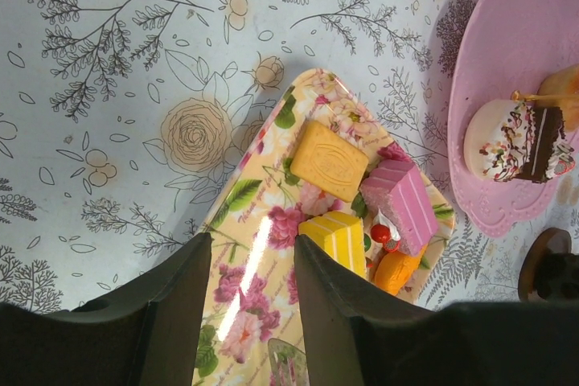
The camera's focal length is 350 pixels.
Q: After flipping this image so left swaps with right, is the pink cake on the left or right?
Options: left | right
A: left
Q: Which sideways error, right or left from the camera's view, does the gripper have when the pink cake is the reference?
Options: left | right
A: left
